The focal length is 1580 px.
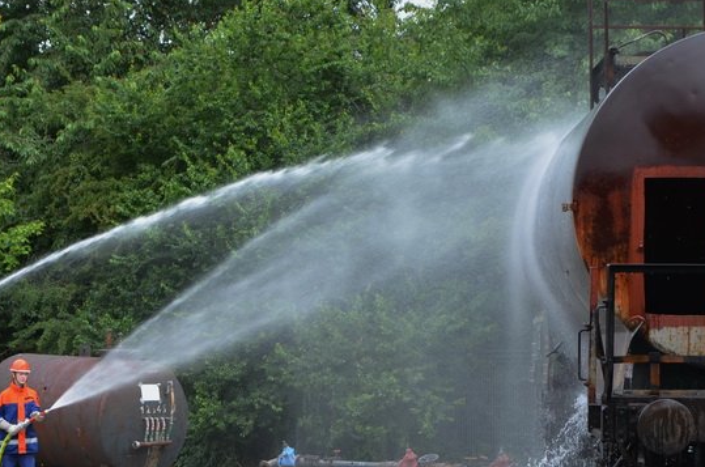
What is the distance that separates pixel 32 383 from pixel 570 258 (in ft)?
39.8

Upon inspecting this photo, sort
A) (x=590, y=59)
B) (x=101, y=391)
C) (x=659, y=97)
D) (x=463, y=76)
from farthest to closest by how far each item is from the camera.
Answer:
(x=463, y=76)
(x=101, y=391)
(x=590, y=59)
(x=659, y=97)

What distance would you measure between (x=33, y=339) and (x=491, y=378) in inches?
380

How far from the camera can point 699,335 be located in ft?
39.4

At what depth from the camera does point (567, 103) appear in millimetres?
24067

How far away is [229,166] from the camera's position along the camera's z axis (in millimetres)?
26513

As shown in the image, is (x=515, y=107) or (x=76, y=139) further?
(x=76, y=139)

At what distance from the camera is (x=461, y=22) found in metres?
29.5

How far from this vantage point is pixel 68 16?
118ft

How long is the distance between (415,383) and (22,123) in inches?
511

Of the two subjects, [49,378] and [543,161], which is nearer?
[543,161]

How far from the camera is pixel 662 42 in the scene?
21.9 metres

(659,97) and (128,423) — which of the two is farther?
(128,423)

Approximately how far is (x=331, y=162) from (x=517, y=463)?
657 centimetres

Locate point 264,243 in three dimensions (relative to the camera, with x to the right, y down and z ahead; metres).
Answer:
(-1.40, 0.17, 25.28)

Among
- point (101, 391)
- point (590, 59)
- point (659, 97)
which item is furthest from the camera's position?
point (101, 391)

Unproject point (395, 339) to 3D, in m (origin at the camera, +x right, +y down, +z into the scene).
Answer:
(0.65, 1.60, 23.95)

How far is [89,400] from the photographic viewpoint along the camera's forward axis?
21.5m

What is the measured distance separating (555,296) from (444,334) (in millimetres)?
9603

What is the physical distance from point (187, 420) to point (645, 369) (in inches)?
463

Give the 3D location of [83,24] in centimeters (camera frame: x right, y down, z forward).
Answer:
(-616, -478, 3624)

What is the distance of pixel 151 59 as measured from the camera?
34431 millimetres

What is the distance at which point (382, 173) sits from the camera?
986 inches
